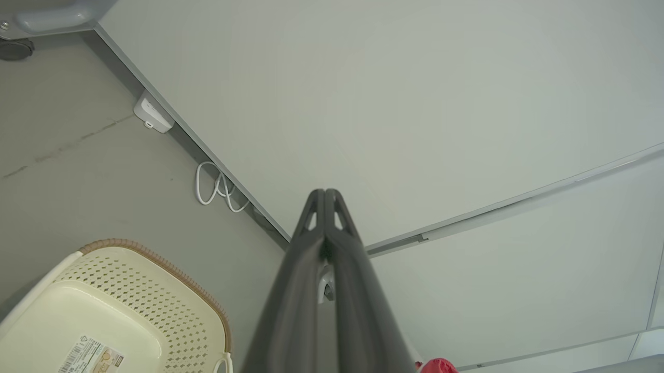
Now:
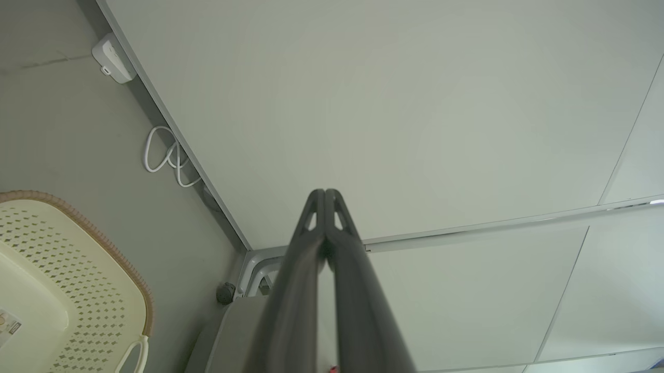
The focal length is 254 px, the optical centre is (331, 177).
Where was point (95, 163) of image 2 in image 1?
[157, 207]
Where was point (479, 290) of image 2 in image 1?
[559, 259]
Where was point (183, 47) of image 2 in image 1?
[207, 86]
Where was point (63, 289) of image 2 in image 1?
[151, 321]
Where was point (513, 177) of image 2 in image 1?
[569, 126]
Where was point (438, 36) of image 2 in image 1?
[444, 1]
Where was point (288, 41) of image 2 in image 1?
[297, 52]
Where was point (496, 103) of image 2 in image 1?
[528, 52]
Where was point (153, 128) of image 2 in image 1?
[199, 165]
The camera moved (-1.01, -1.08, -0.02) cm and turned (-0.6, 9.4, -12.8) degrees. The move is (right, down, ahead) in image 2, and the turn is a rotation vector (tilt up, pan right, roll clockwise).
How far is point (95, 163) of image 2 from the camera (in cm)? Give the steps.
Same point in image 1: (157, 207)
Lens distortion: too large to triangulate
Depth ~ 51.4 cm
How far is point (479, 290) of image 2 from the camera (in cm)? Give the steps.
Same point in image 1: (559, 259)
Lens distortion: too large to triangulate
Depth ~ 100.1 cm
